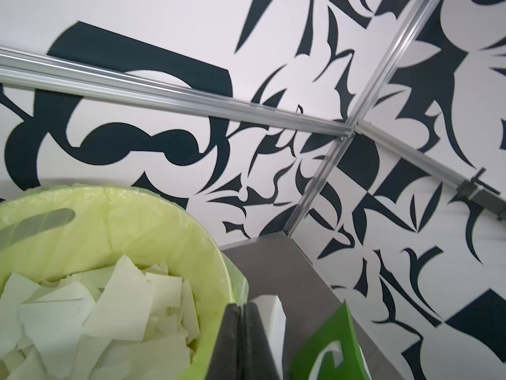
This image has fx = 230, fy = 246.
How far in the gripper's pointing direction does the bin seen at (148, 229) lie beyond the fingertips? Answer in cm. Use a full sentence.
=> The forward distance from the fingertips along the approach axis to the bin seen at (148, 229) is 21.6 centimeters.
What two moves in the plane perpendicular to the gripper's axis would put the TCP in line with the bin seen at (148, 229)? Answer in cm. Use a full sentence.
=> To line the gripper up with the bin seen at (148, 229) in its own frame, it should move 12.8 centimeters to the left and 12.1 centimeters down.
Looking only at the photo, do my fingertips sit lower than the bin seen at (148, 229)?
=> Yes.
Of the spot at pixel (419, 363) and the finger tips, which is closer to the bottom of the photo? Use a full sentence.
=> The spot at pixel (419, 363) is closer to the bottom edge than the finger tips.
